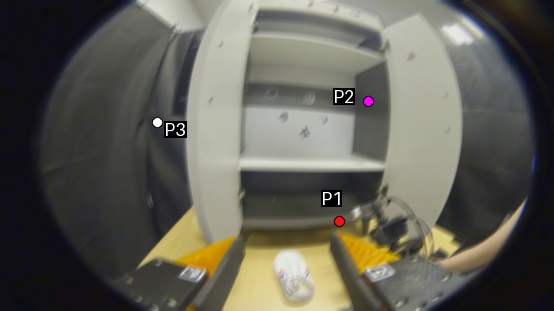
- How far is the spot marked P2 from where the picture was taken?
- 57.3 cm
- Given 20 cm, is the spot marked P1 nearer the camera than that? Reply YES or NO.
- NO
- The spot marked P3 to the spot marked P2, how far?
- 95.1 cm
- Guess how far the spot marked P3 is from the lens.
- 62.0 cm
